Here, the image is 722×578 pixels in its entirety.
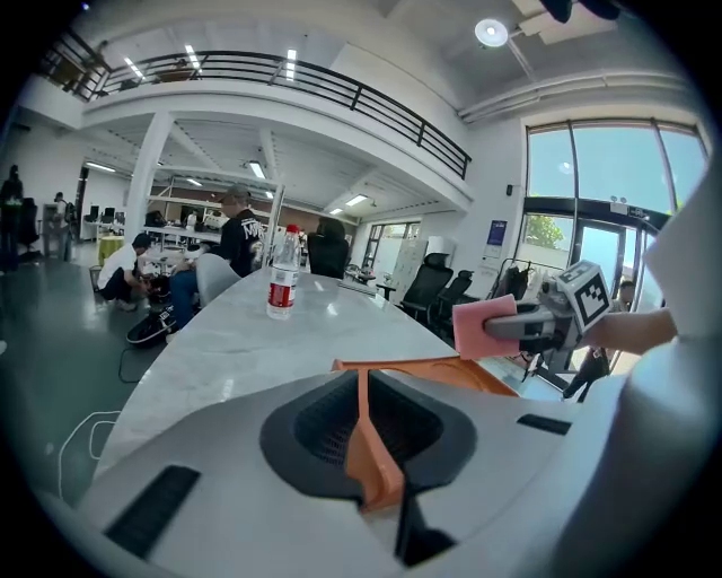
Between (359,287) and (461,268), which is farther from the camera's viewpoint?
(461,268)

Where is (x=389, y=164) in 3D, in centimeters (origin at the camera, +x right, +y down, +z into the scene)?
(43.7, -188.2, 222.6)

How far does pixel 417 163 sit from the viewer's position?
2.33m

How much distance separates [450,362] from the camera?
256mm

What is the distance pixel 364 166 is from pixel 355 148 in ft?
3.43

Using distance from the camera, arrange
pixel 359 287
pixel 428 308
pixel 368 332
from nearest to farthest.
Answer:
pixel 368 332 → pixel 359 287 → pixel 428 308

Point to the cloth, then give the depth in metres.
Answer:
(484, 329), 0.230 metres

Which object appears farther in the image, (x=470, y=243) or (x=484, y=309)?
(x=470, y=243)

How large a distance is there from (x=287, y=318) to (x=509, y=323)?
1.476ft

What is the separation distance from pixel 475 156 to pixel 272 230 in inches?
167.92

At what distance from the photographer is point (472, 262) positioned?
285.4 cm

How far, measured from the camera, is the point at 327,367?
28.4 centimetres

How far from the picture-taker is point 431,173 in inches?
97.16

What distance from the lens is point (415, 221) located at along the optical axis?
15.024 feet

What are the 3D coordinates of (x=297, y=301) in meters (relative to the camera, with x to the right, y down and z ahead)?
(-0.209, 0.044, 0.539)

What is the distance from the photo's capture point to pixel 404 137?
2.31m

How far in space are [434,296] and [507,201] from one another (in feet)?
8.39

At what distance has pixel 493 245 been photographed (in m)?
2.48
